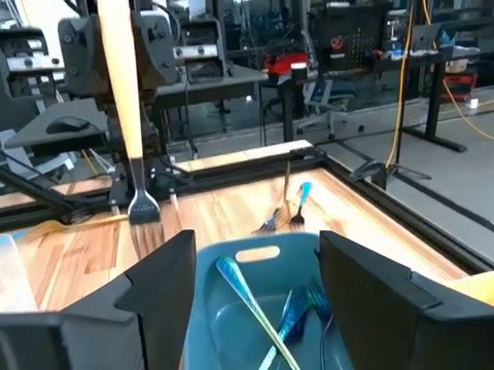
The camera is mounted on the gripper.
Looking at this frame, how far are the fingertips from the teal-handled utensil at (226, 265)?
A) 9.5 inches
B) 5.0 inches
A)
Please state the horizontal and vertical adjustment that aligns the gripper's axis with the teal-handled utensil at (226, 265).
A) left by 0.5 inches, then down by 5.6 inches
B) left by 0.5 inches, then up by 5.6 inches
A)
